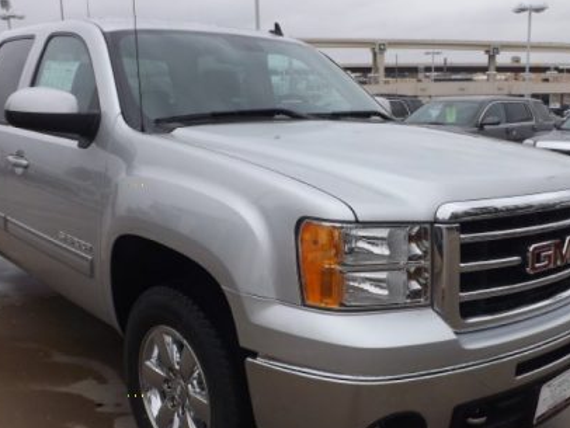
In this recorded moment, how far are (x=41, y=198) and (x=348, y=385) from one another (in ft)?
7.34

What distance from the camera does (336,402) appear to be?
6.87 feet

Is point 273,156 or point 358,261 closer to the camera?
point 358,261

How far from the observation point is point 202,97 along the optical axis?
3366 millimetres

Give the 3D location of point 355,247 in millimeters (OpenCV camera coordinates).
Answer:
(220, 105, 2158)

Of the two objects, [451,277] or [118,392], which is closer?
[451,277]

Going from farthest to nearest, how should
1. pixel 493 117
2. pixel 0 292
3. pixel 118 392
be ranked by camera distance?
pixel 493 117 → pixel 0 292 → pixel 118 392

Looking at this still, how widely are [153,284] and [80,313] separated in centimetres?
230

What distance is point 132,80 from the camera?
326cm

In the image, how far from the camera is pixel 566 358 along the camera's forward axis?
2.58 metres

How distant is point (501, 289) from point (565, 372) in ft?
1.77

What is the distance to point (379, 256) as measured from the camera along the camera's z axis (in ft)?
7.12

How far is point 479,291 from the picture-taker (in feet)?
7.55

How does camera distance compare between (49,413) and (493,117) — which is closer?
(49,413)

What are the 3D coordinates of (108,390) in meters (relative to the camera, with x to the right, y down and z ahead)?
(-0.96, 0.96, 3.77)

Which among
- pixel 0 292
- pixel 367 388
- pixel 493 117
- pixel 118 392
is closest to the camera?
pixel 367 388

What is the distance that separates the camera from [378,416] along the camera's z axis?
2.11 m

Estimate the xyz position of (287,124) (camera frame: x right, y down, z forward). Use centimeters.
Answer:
(1, -42, 330)

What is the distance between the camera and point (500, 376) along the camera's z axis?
2.29 m

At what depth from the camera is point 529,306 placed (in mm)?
2483

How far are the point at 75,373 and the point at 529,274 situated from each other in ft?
8.78

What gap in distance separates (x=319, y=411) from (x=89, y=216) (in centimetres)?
158

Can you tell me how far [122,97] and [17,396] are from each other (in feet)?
5.64
